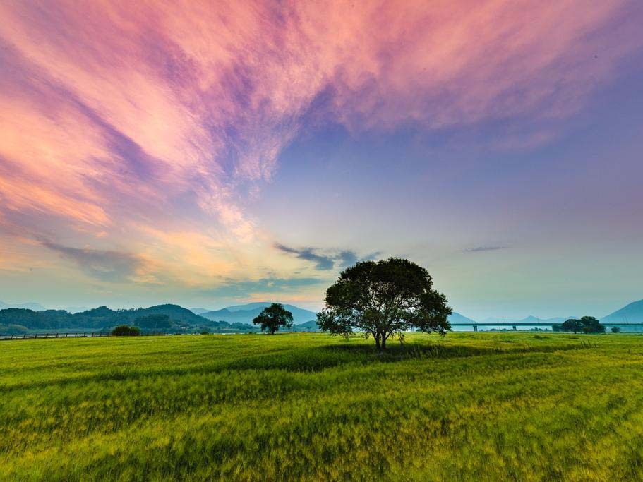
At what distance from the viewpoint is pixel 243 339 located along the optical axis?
61.1 m

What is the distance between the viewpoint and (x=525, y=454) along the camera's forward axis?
26.2ft

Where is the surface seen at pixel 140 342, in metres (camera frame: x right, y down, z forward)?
(-36.02, 20.87, 54.80)

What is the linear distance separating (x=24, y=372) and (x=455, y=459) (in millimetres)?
31658

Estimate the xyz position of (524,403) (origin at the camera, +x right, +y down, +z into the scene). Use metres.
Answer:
(10.12, 8.21, 13.19)

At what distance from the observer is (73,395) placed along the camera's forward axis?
49.6ft

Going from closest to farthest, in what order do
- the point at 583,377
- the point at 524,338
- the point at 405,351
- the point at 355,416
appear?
the point at 355,416 → the point at 583,377 → the point at 405,351 → the point at 524,338

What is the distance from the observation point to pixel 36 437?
10223mm

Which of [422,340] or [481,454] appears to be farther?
[422,340]

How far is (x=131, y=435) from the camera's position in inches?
400

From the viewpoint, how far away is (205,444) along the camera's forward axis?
9.25m

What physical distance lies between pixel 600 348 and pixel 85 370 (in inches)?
2604

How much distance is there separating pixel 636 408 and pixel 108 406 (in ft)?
82.3

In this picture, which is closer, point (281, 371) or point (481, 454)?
point (481, 454)

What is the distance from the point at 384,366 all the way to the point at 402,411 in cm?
1204

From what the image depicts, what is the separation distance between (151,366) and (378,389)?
66.9ft

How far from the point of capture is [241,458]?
832 centimetres

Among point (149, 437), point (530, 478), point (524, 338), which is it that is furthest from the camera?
point (524, 338)

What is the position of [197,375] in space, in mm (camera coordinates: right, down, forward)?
(-9241, 10258, 20439)

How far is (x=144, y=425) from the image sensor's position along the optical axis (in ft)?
37.0

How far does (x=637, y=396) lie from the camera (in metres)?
14.0

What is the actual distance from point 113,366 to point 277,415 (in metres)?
21.0

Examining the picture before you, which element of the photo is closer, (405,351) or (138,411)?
(138,411)
